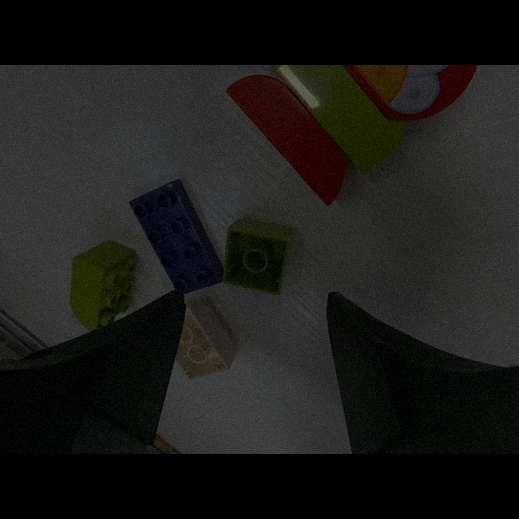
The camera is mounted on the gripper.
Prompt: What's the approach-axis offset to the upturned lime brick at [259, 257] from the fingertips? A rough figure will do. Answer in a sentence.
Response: The gripper's remaining advance to be level with the upturned lime brick at [259, 257] is 3 cm.

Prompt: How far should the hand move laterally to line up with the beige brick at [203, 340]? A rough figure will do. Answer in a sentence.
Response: The left/right gap between the gripper fingers and the beige brick at [203, 340] measures 3 cm left.

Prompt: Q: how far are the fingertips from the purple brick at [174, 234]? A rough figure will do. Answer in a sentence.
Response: From the end effector fingertips to the purple brick at [174, 234] it is 6 cm.

